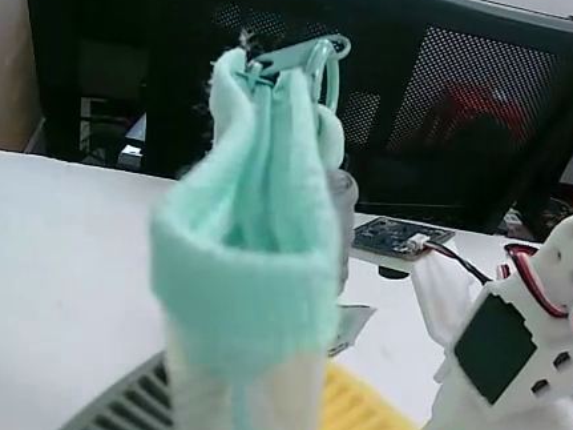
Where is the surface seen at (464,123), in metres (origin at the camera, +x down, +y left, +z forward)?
(-0.102, -0.198, 0.672)

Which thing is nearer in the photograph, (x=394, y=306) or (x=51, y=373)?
(x=51, y=373)

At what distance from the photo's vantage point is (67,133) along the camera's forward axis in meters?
1.704

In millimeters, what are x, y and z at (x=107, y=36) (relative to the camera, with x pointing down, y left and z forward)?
(-479, 483, 1610)

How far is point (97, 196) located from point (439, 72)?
1.200 ft

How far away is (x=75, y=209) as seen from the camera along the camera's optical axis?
459 mm

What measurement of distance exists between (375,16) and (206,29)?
167 mm

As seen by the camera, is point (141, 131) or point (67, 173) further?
point (141, 131)

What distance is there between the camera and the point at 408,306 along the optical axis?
0.437 meters

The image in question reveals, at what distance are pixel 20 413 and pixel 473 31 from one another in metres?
0.486

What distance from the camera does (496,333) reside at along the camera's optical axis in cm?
21.5

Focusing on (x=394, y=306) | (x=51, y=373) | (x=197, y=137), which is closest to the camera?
(x=51, y=373)

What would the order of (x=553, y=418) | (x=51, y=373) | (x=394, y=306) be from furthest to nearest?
(x=394, y=306), (x=51, y=373), (x=553, y=418)

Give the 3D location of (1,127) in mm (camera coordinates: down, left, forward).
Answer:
(-191, 620, 1303)

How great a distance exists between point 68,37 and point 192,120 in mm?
1039

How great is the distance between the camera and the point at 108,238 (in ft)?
1.438

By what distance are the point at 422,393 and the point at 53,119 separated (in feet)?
5.016

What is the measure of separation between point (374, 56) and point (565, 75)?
199mm

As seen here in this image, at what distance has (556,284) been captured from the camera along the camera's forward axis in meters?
0.199

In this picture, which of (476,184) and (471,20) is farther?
(476,184)

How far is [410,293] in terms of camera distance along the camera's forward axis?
45.1cm

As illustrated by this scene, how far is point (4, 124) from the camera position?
1.323 m

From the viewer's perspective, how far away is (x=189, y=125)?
0.694 meters
